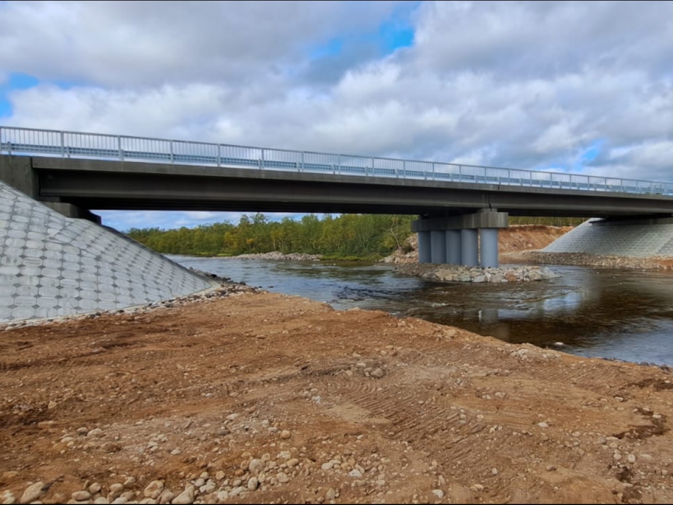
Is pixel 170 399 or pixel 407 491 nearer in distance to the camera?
pixel 407 491

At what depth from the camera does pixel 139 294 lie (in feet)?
60.1

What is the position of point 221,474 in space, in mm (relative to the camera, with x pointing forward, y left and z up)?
(4567, 1236, -2402)

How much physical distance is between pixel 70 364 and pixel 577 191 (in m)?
44.3

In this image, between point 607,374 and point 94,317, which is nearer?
point 607,374

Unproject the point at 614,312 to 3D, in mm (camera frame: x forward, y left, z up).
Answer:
(19490, -13265, -2878)

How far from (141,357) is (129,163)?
1851 cm

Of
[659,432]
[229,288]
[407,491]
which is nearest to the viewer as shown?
[407,491]

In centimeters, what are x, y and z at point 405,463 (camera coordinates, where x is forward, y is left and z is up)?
(475, -79, -240)

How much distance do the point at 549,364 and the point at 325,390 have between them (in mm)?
5159

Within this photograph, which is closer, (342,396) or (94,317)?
(342,396)

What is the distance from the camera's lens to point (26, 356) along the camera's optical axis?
389 inches

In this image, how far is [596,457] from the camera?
15.9 ft

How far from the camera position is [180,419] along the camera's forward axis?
20.5ft

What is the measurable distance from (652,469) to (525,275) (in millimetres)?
33171

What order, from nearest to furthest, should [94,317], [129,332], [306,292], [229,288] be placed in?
1. [129,332]
2. [94,317]
3. [229,288]
4. [306,292]

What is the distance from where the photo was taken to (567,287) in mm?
30229

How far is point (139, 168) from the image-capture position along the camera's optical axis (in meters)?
25.0

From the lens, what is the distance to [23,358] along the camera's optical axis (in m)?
9.70

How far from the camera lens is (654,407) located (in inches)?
258

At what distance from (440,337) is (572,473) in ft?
23.8

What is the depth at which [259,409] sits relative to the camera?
6562mm

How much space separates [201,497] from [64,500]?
130 cm
